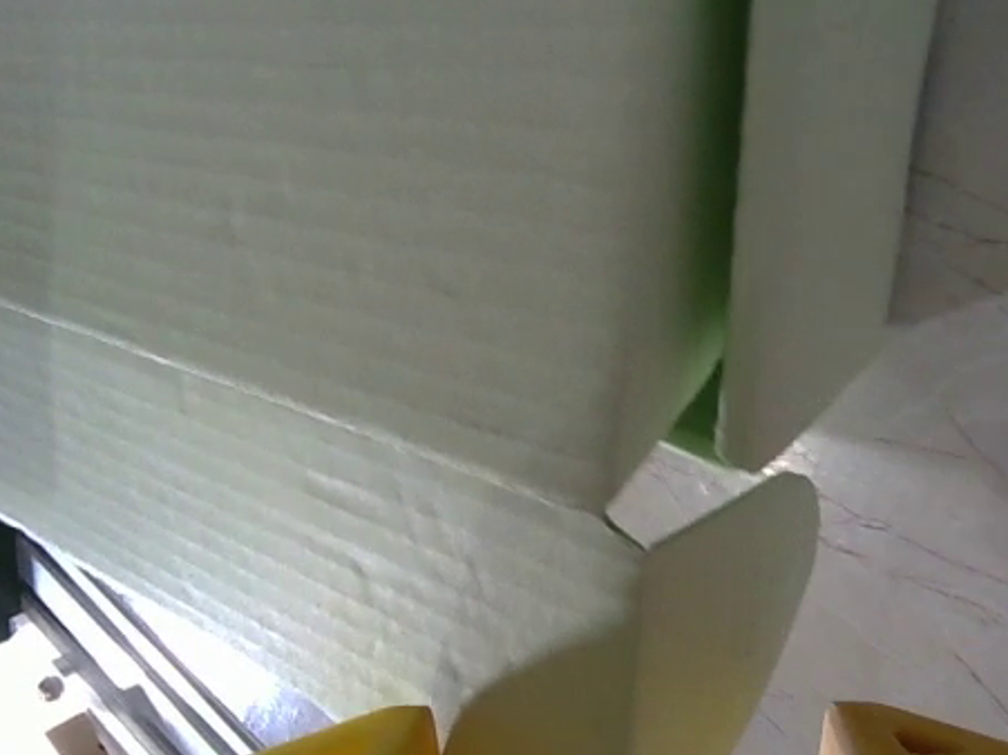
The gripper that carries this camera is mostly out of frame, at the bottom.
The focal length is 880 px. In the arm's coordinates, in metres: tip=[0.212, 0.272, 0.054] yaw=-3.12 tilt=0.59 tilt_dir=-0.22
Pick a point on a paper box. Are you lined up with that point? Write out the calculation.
Paper box: pixel (352, 213)
Where the gripper would land: (627, 753)
Gap right in the picture ≈ -0.022 m
Gap up in the picture ≈ 0.056 m
Picture right, in the arm's axes = (cos(yaw), sin(yaw)) = (cos(-3.12), sin(-3.12)) = (-1.000, -0.022)
Picture up, in the arm's axes = (-sin(yaw), cos(yaw)) = (0.022, -1.000)
Move = gap right * picture right + gap up * picture up = -0.022 * (-1.000, -0.022) + 0.056 * (0.022, -1.000) = (0.023, -0.056) m
Goal = tip + move = (0.212, 0.272) + (0.023, -0.056) = (0.235, 0.216) m
Distance to move = sqrt(0.023^2 + (-0.056)^2) = 0.061 m
Lined up (within 0.02 m)? 0.061 >= 0.02, so no
